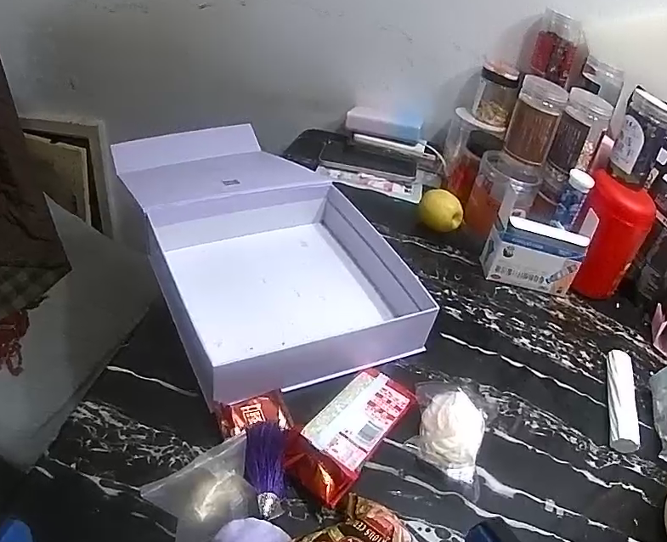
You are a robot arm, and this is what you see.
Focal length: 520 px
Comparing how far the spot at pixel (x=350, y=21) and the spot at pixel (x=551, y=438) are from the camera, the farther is the spot at pixel (x=350, y=21).
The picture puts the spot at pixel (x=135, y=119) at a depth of 0.955 m.
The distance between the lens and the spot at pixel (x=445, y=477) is 0.401 m.
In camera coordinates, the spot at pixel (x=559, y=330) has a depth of 0.577 m.
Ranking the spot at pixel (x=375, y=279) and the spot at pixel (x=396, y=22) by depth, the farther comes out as the spot at pixel (x=396, y=22).
